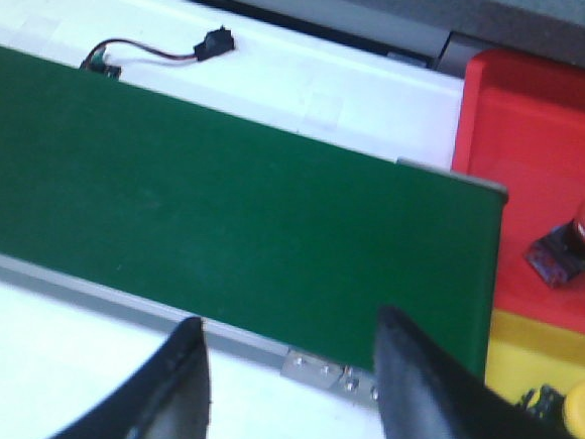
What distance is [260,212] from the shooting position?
318mm

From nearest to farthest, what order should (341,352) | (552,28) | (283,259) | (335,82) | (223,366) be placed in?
(341,352), (283,259), (223,366), (552,28), (335,82)

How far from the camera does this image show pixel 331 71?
1.531ft

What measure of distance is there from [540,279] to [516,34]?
0.201 meters

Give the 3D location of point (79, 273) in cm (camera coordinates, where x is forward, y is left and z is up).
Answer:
(28.9, 12.4, -3.2)

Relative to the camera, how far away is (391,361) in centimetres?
9.2

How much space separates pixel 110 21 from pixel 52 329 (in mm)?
290

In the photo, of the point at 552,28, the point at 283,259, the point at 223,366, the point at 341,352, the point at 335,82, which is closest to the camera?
the point at 341,352

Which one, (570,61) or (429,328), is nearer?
(429,328)

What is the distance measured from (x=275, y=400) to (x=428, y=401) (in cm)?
27.5

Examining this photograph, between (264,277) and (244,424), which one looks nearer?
(264,277)

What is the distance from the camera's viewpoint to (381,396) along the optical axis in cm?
10.0

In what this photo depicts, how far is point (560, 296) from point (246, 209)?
24.6cm

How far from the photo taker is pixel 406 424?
0.275ft

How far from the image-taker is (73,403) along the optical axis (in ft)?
1.058

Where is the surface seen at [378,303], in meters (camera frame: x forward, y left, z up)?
(0.298, -0.051, -0.050)

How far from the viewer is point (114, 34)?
0.460 metres

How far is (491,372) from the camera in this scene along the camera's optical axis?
0.351 metres

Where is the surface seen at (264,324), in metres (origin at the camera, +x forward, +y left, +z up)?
(0.286, 0.016, -0.060)

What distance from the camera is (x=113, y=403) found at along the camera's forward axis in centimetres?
7.7

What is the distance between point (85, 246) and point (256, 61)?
25.0cm

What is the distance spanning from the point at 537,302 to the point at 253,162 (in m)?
0.234

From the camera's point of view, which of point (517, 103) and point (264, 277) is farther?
point (517, 103)
